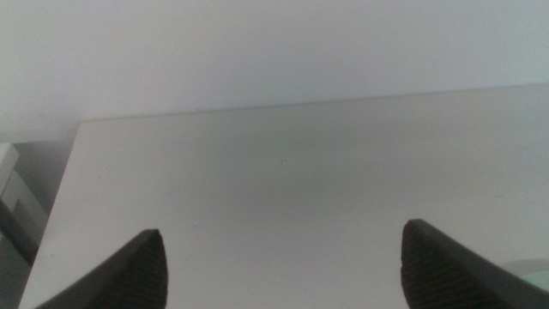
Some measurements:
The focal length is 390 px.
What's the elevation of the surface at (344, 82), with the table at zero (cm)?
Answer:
3.6cm
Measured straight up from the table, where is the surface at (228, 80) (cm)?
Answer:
5.3cm
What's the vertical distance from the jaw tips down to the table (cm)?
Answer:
27.7cm
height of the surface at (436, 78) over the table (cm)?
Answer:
3.1cm
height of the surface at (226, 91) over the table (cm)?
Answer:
3.5cm
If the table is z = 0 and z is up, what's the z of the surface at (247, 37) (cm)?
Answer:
11.9cm
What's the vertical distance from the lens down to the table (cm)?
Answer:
38.0cm
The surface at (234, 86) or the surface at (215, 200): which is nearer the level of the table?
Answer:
the surface at (215, 200)
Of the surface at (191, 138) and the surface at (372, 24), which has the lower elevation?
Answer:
the surface at (191, 138)
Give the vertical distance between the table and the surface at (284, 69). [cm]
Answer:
6.5cm
